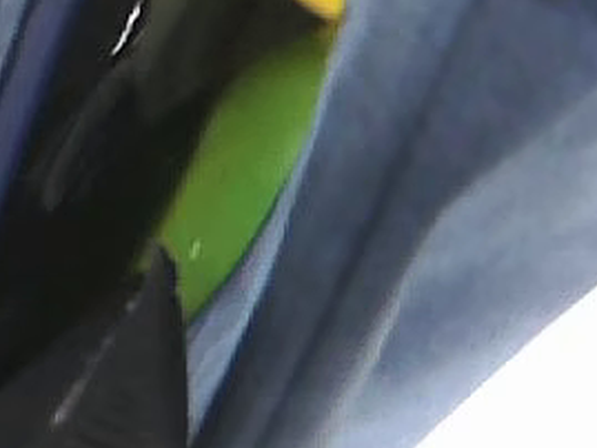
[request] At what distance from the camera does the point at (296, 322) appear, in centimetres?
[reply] The depth is 11.3 cm.
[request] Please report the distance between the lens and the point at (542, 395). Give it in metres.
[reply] Estimated at 0.292 m.
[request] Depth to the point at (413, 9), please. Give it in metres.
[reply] About 0.103 m from the camera.
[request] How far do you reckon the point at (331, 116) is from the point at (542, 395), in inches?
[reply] Straight line: 8.0 in.
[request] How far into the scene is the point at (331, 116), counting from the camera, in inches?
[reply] Looks like 4.2 in.
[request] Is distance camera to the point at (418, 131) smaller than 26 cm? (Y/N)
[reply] Y
